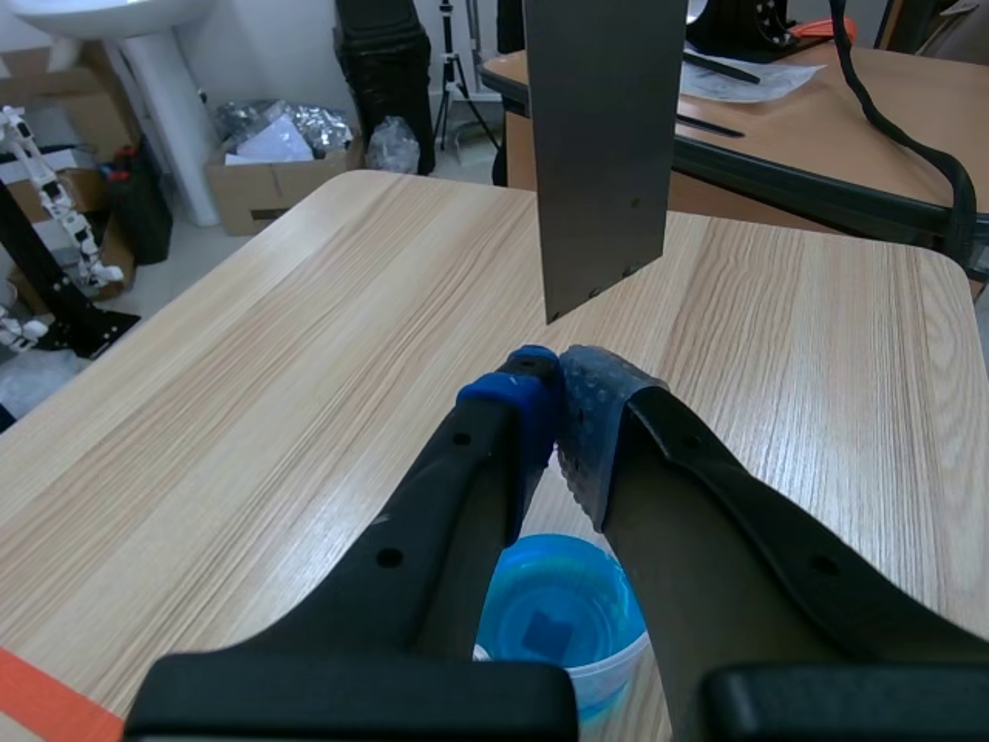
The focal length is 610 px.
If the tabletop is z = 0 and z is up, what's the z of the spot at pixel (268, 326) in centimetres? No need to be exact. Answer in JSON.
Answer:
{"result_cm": 0}
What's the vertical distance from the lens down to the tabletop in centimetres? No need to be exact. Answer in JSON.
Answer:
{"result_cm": 29}
